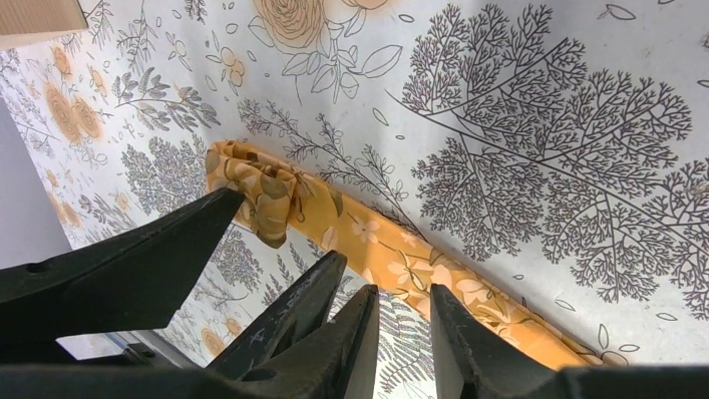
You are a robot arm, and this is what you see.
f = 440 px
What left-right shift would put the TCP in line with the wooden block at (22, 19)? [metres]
Left 0.207 m.
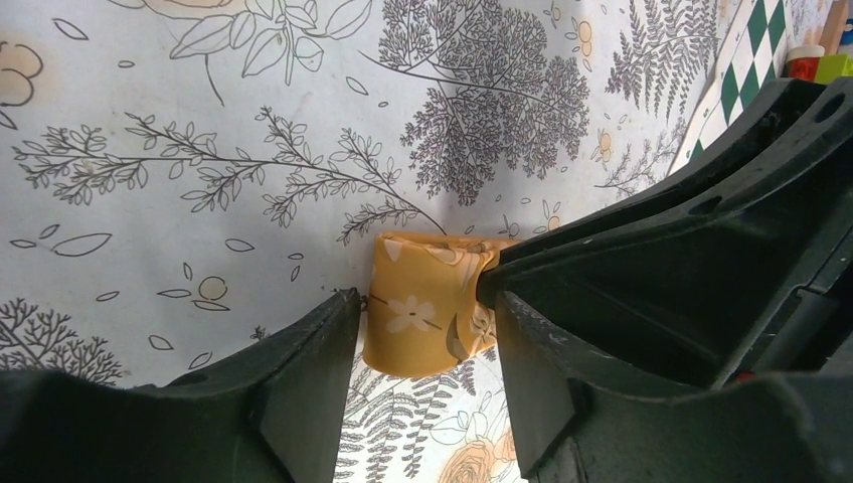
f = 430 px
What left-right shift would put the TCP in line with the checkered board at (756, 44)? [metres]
Right 0.280 m.
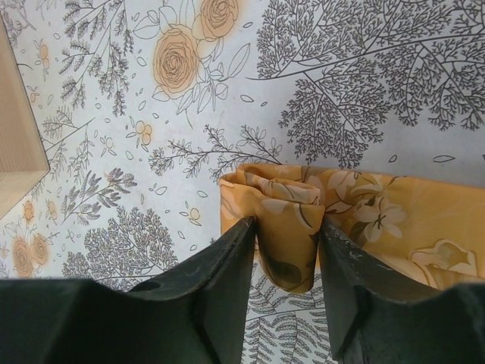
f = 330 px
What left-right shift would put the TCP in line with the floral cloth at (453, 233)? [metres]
Right 0.064 m.
